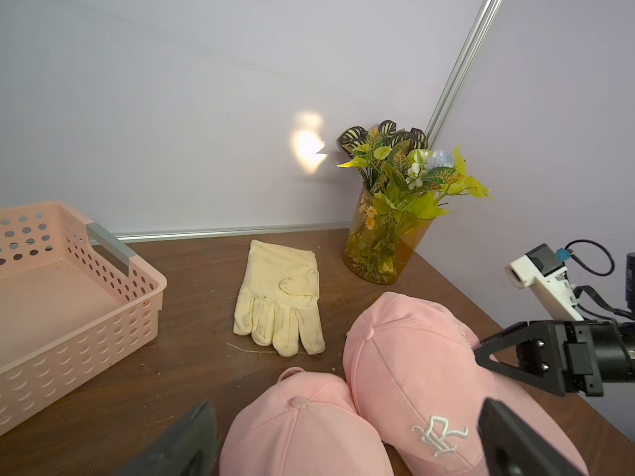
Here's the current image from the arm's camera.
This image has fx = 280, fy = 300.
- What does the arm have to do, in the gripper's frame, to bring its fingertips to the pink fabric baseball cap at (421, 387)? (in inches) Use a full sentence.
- It's 2.9 in right, 5.5 in down and 4.6 in forward in the gripper's frame.
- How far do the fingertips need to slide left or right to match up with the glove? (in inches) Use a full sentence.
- Compared with the fingertips, the glove sits off to the side by 3.9 in left.
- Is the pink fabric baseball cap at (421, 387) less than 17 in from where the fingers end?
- Yes.
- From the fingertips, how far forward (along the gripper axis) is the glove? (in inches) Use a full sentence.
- The forward offset of the glove from the gripper's fingertips along the gripper's pointing direction is 11.0 in.
